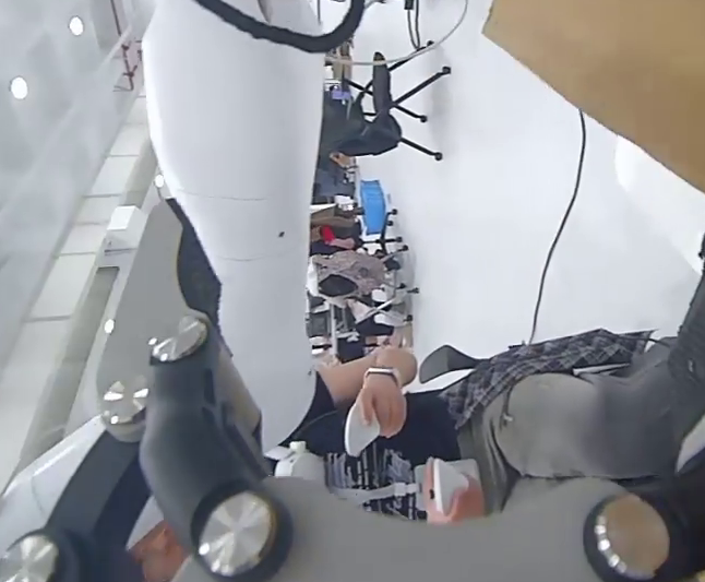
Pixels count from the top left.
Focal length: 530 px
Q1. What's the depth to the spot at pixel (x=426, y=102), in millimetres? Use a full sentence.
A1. The distance from the camera to the spot at pixel (x=426, y=102) is 3364 mm.

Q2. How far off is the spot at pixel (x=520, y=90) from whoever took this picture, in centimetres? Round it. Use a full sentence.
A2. Relative to the camera, the spot at pixel (x=520, y=90) sits at a depth of 194 cm.

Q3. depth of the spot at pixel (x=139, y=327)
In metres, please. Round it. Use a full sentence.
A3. From the lens, the spot at pixel (x=139, y=327) is about 0.10 m away.

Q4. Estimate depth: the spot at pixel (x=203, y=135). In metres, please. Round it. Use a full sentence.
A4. The spot at pixel (x=203, y=135) appears at a camera distance of 0.29 m.

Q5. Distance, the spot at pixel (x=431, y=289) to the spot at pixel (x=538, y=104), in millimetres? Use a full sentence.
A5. The actual distance between the spot at pixel (x=431, y=289) and the spot at pixel (x=538, y=104) is close to 1934 mm.

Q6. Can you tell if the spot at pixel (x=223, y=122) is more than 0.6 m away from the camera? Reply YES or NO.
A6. NO

